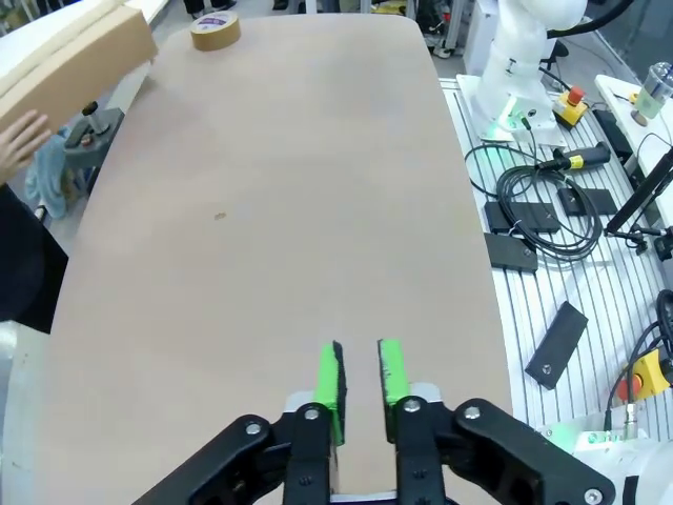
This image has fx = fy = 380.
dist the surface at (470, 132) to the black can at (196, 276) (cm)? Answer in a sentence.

I'd need a view that shows the black can, and this one doesn't.

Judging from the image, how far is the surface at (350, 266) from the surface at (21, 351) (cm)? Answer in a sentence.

The surface at (350, 266) and the surface at (21, 351) are 141.5 centimeters apart.

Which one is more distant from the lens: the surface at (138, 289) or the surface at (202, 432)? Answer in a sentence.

Given the surface at (138, 289) and the surface at (202, 432), the farther one from the lens is the surface at (138, 289).

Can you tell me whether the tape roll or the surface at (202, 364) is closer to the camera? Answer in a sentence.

Looking at the tape roll and the surface at (202, 364), the camera sits closer to the surface at (202, 364).

